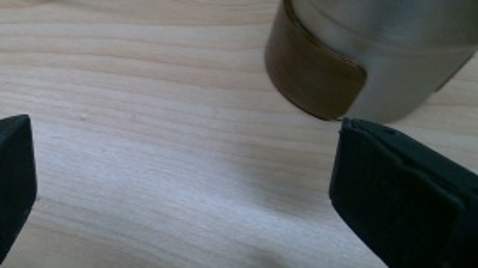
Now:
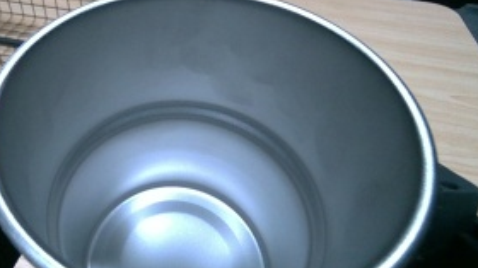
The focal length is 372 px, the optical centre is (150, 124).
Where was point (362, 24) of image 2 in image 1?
out of view
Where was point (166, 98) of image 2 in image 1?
out of view
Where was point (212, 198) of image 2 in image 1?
out of view
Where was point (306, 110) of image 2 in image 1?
out of view
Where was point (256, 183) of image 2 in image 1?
out of view
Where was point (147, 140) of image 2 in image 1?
out of view
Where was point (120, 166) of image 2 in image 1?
out of view
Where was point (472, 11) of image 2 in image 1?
out of view
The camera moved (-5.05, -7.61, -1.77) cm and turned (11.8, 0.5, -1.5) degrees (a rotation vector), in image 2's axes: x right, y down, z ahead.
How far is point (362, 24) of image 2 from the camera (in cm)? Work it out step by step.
Match in image 1: out of view, so can't triangulate
Depth by eye ≈ 37.4 cm
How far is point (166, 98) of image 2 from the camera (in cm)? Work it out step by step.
Match in image 1: out of view, so can't triangulate
Depth by eye ≈ 11.3 cm
